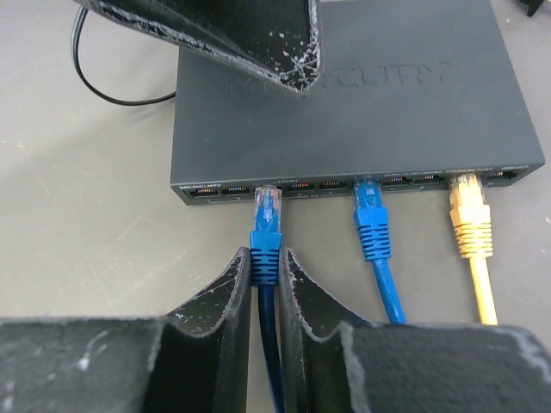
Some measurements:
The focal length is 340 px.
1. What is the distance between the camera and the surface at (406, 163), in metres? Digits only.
0.142
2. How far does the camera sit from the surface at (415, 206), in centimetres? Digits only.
16.1
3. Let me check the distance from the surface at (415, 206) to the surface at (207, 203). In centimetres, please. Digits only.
10.1
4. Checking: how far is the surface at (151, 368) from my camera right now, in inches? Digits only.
1.2
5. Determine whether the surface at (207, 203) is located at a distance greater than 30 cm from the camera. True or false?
False
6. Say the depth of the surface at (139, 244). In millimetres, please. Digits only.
163
